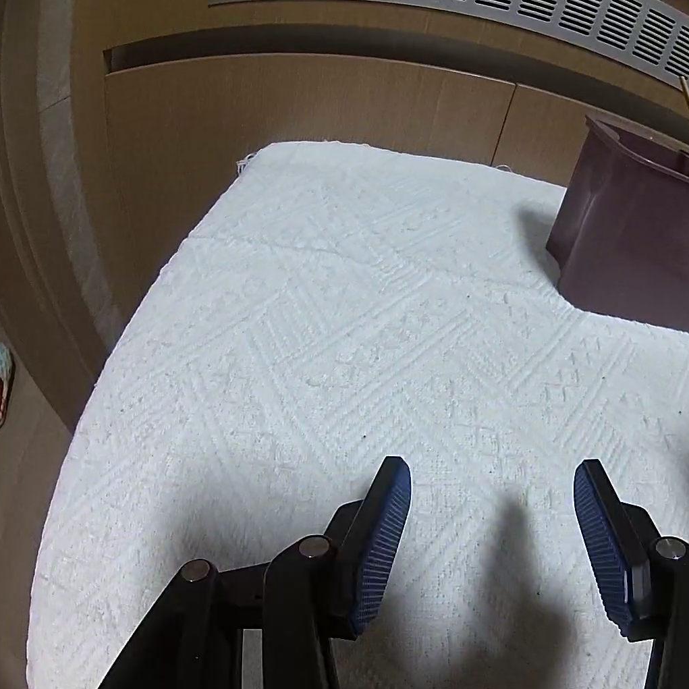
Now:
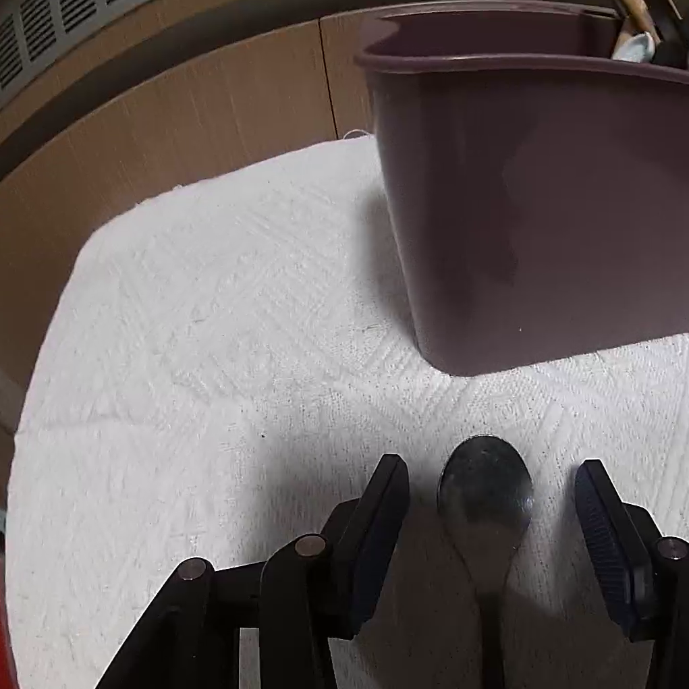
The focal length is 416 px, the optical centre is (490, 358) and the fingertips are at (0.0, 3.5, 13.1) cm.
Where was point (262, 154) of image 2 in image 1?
[439, 154]
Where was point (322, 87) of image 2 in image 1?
[497, 130]
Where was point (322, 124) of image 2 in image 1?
[485, 153]
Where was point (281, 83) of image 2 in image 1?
[473, 113]
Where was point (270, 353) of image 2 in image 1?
[469, 261]
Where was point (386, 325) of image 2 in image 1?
[539, 273]
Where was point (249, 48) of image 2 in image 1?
[466, 79]
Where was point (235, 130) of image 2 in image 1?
[429, 128]
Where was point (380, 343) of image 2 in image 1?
[537, 280]
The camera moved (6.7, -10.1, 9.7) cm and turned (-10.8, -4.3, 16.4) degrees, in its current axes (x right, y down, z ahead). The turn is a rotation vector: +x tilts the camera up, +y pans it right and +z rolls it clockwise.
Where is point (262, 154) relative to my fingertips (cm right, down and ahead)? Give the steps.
Match in image 1: (439, 154)
Lens distortion: too large to triangulate
Estimated depth ≈ 22.1 cm
Right of the camera ≈ -15.0 cm
Down from the camera ≈ -13.5 cm
Offset = (right, down, depth) - fingertips = (-15.0, -13.5, 22.1) - (0.0, 3.5, 13.1) = (-15.0, -17.0, 9.0) cm
Between the fingers? no
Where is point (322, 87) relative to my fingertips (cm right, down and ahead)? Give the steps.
Match in image 1: (497, 130)
Lens distortion: too large to triangulate
Estimated depth ≈ 20.1 cm
Right of the camera ≈ -10.3 cm
Down from the camera ≈ -16.7 cm
Offset = (right, down, depth) - fingertips = (-10.3, -16.7, 20.1) - (0.0, 3.5, 13.1) = (-10.3, -20.2, 7.0) cm
Between the fingers? no
